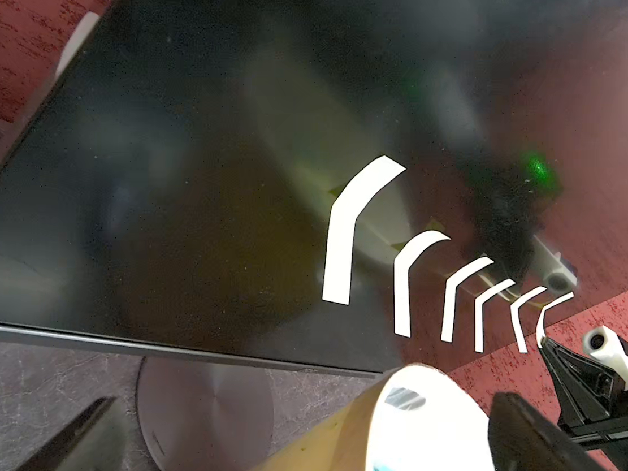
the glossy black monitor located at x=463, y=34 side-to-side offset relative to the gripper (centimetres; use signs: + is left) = -5.5
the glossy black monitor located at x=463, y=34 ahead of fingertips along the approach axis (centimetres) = 8.1
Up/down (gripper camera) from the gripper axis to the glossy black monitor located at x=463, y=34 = up
